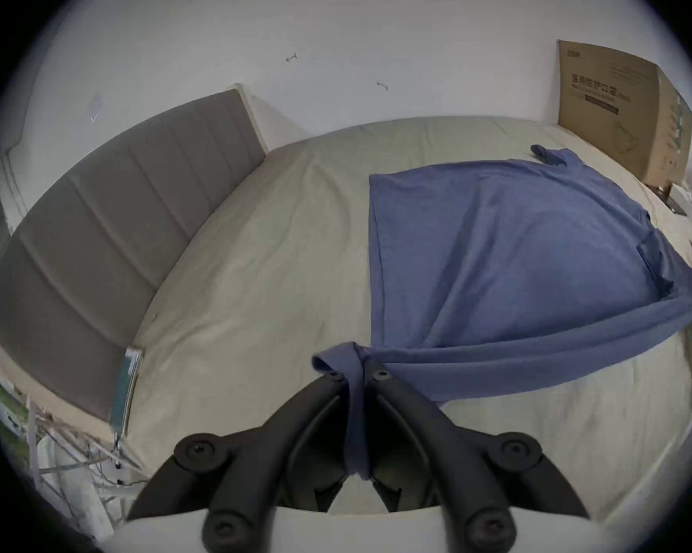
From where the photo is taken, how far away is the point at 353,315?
0.743 feet

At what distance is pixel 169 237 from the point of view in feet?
1.396

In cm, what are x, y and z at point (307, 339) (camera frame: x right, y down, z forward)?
(-4.0, 6.5, 22.1)

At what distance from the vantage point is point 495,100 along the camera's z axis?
61.0cm

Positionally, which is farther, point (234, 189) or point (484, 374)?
point (234, 189)

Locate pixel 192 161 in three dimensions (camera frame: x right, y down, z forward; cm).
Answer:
(-44.2, -32.2, 47.9)

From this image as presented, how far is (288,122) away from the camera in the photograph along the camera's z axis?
0.817 metres

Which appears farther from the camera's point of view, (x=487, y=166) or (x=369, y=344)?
(x=487, y=166)

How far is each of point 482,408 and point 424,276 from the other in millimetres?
144

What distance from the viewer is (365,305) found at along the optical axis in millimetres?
232

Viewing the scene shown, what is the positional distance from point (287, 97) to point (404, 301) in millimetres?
997

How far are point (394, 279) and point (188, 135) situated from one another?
2.259 ft

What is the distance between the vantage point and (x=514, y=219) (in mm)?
229

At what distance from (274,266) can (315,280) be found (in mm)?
79

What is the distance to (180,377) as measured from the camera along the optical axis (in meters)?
0.223

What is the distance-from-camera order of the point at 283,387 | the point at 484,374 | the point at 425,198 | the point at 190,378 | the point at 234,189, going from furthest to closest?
the point at 234,189 > the point at 425,198 > the point at 190,378 > the point at 283,387 > the point at 484,374

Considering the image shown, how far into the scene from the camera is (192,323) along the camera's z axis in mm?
283

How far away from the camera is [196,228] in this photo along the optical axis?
0.512 m

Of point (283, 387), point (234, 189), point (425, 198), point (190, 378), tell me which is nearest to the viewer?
point (283, 387)

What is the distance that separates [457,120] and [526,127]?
0.289 metres

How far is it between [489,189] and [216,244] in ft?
1.708

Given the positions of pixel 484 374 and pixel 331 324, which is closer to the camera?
pixel 484 374

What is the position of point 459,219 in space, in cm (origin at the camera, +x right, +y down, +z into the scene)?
(14.9, -7.4, 25.8)
